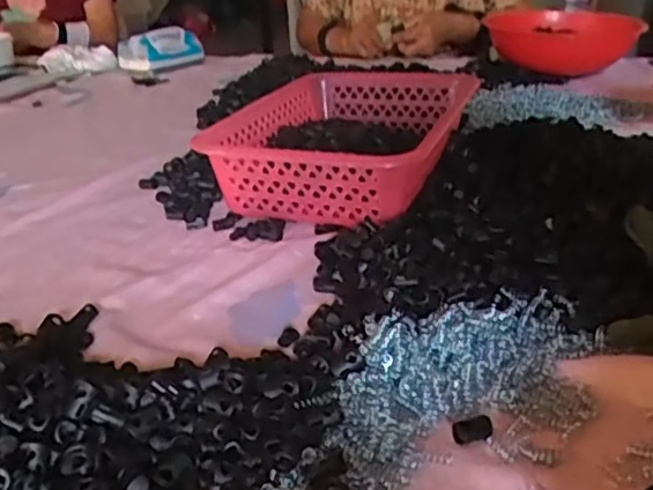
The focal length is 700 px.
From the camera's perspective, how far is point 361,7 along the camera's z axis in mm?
1324

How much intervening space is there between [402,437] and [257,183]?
0.297 metres

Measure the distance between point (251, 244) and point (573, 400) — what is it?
298 millimetres

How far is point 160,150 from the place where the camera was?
0.823 meters

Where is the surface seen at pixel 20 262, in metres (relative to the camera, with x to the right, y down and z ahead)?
(-0.258, 0.015, 0.586)

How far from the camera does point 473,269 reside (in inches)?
19.60

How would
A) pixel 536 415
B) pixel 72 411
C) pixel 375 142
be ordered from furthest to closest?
pixel 375 142 > pixel 536 415 > pixel 72 411

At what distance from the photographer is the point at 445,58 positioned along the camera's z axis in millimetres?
1221

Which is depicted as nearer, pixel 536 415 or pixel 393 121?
pixel 536 415

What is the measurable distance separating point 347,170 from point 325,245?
0.064 metres

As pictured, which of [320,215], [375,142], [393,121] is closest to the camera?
[320,215]

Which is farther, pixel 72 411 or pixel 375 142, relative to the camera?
pixel 375 142

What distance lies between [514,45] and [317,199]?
599 mm

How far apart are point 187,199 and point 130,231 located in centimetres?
7.9

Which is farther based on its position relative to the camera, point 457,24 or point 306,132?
point 457,24

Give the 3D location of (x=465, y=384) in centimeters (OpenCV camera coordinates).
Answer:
(7.9, 8.0, 39.8)

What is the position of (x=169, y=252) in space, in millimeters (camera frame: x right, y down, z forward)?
(-133, 6, 591)

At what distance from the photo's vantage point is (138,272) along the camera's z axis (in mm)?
560

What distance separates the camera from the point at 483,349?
0.417m

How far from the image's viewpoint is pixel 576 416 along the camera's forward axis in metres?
0.382

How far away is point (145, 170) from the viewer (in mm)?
761

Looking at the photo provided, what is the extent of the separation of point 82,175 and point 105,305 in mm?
303

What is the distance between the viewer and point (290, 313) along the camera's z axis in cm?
49.4
